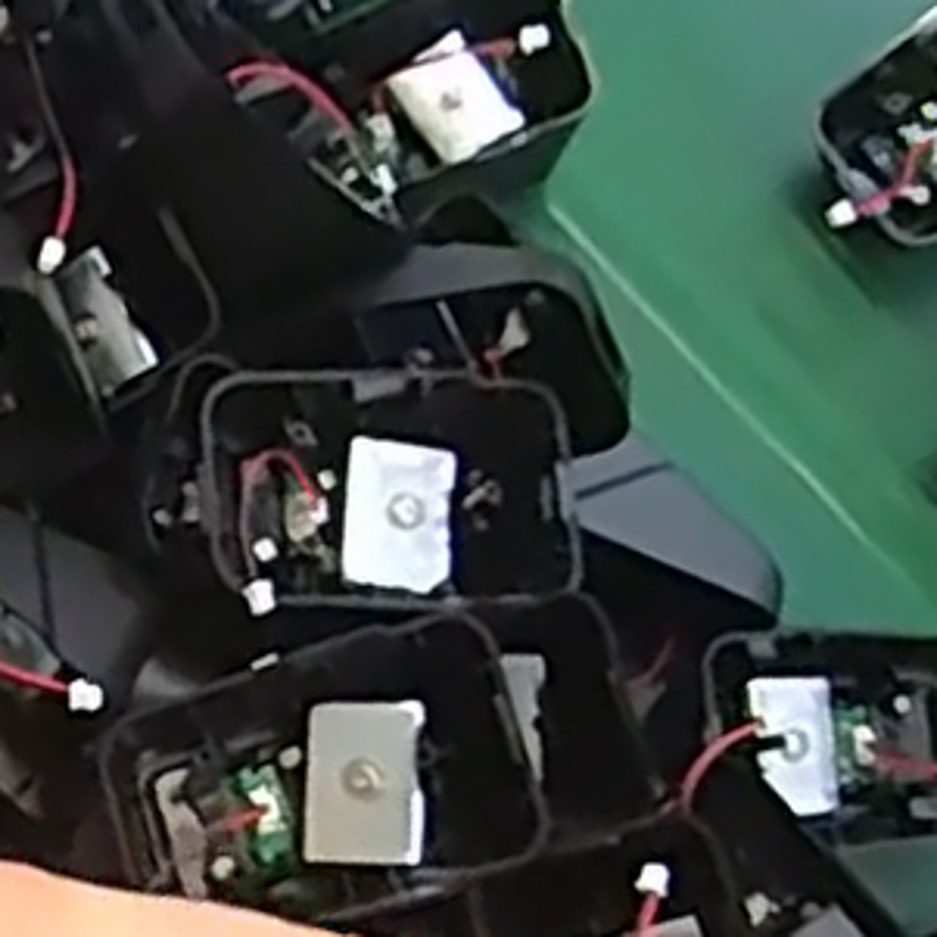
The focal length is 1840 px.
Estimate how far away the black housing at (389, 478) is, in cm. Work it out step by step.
Endpoints: (193, 480), (569, 458)
Actual size ≈ 6.9 cm
Size in the image = √((569 - 193)² + (480 - 458)²) = 377 px
Depth = focal length × actual size / size in the image = 1840 × 6.9 / 377 = 33.7 cm
